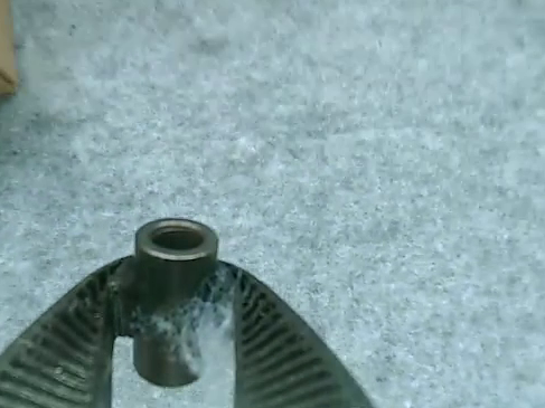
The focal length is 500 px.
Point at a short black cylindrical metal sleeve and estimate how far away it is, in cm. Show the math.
Pixel: (176, 249)
Endpoints: (168, 386), (178, 219)
Size in the image = √((178 - 168)² + (386 - 219)²) = 167 px
Real size ≈ 3.7 cm
Depth = focal length · real size / size in the image = 500 · 3.7 / 167 = 11.1 cm
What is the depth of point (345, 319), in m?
0.191
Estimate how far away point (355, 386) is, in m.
0.085
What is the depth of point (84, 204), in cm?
19.6
